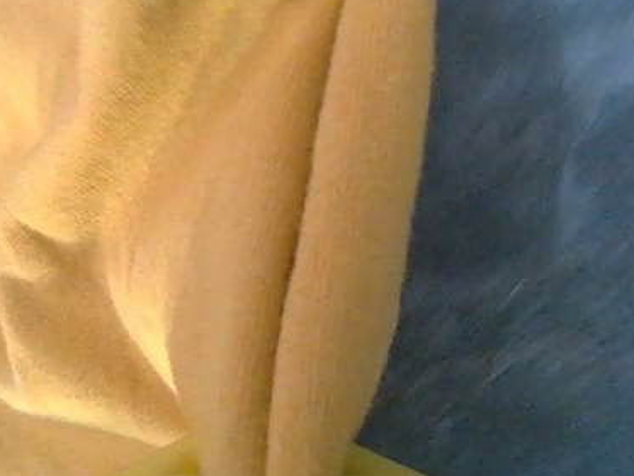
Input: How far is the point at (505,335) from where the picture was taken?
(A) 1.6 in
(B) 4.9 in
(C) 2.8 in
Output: B
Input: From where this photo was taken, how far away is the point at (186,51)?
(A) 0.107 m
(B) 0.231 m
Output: A
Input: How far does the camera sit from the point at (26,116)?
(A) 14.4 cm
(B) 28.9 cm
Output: A
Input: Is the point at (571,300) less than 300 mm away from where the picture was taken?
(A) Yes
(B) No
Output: A
